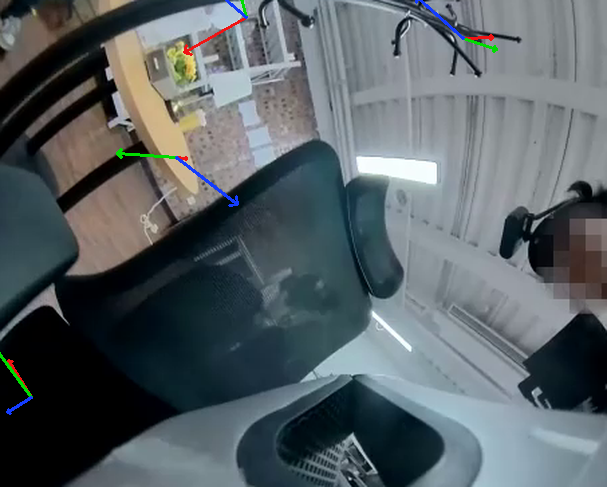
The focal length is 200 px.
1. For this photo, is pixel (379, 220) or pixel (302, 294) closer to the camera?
pixel (302, 294)
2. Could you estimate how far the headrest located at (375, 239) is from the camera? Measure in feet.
1.6 feet
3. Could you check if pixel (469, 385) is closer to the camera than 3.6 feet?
no
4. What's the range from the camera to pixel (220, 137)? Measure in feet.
7.3 feet
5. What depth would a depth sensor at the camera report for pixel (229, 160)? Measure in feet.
7.7 feet
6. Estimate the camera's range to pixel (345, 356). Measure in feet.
11.4 feet
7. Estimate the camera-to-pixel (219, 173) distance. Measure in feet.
7.7 feet
